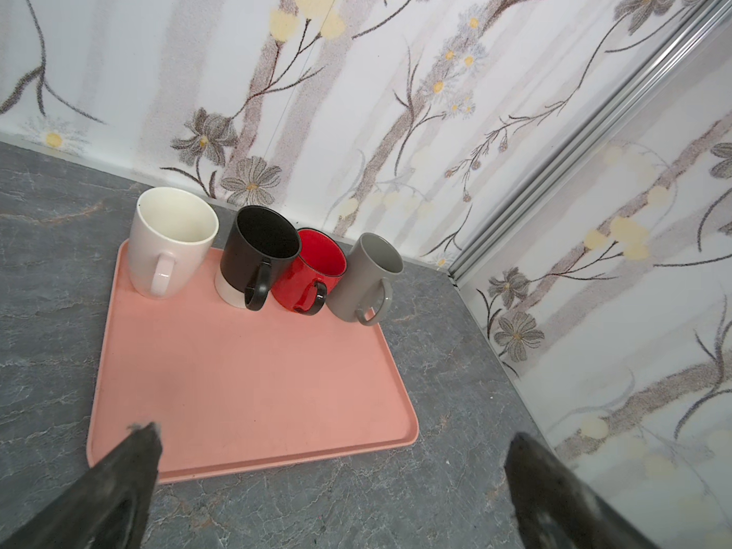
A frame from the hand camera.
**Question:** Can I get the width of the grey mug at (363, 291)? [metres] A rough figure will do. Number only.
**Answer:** 0.07

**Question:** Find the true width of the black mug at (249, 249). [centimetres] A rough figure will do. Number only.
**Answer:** 8

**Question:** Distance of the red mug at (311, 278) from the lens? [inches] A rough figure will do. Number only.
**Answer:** 18

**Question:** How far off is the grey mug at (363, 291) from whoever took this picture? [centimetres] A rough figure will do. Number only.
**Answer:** 51

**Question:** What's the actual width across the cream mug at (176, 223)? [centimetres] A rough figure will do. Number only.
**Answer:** 8

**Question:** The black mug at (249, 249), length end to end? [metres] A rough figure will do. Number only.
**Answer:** 0.12

